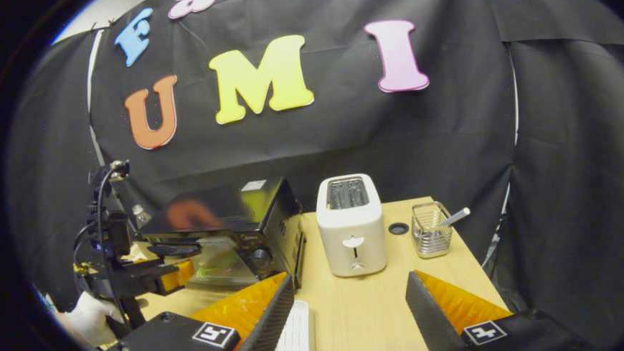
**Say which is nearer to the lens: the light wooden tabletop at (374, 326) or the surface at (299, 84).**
The light wooden tabletop at (374, 326) is nearer.

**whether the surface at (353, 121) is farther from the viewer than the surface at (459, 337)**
Yes.

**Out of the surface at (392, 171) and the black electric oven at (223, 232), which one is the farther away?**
The surface at (392, 171) sits farther back.

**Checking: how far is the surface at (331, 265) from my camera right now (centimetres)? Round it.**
Close to 42 cm.

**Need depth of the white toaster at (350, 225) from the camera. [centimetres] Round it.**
About 37 cm from the camera.

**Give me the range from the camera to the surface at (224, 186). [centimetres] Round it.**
That's 54 cm.

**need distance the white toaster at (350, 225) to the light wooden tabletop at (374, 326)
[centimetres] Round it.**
I get 20 cm.

